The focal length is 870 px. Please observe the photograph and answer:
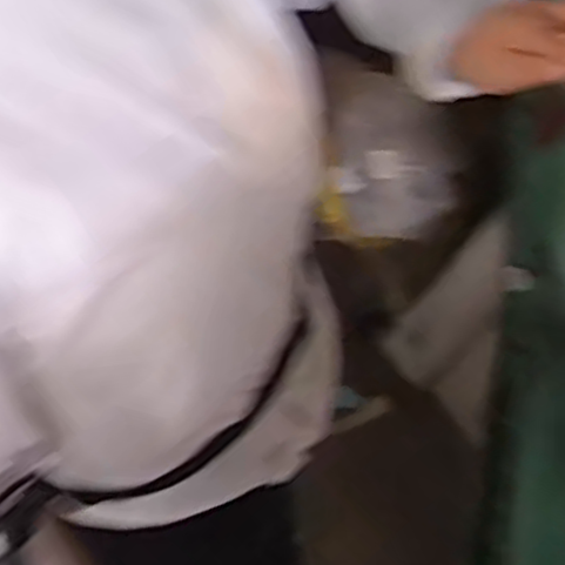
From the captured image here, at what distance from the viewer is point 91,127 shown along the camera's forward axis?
480 millimetres

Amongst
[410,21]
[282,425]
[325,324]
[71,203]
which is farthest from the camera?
[325,324]

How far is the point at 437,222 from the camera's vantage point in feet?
4.229

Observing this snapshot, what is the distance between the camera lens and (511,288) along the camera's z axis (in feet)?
3.561

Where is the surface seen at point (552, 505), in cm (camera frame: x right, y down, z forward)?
(40.1, 33.2, 127.3)

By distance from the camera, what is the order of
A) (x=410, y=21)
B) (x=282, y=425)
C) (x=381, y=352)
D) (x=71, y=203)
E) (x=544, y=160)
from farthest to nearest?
(x=381, y=352) → (x=544, y=160) → (x=282, y=425) → (x=410, y=21) → (x=71, y=203)

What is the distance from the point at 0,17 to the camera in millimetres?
447

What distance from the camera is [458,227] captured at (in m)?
1.315

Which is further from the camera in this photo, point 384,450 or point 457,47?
point 384,450

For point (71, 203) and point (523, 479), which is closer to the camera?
point (71, 203)

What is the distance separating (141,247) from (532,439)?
0.889 m

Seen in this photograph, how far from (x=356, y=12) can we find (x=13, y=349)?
0.359 metres

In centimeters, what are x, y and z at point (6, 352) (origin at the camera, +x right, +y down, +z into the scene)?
(-16.0, 4.1, 51.9)

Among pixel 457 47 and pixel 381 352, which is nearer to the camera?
pixel 457 47

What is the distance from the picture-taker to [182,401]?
556mm

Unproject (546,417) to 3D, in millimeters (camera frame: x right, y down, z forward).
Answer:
(376, 192, 1218)

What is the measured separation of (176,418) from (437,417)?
3.665 ft

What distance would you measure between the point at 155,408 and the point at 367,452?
3.699 feet

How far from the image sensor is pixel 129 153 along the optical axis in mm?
494

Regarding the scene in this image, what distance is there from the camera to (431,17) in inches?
24.49

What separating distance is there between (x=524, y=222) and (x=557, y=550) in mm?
539

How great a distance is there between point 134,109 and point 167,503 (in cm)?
33.8

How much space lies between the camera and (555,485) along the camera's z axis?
1.264m
